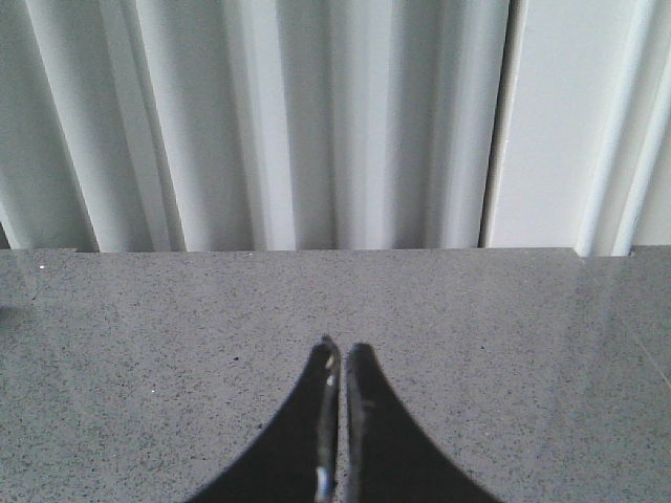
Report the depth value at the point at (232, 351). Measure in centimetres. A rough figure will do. It's 54 centimetres away.
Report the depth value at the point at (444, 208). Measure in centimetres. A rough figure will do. It's 69 centimetres away.
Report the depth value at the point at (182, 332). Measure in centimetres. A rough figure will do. It's 57 centimetres away.
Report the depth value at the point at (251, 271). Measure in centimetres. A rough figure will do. It's 67 centimetres away.
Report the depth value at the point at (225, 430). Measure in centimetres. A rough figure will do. It's 45 centimetres away.
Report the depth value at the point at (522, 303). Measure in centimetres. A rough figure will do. It's 59 centimetres away.
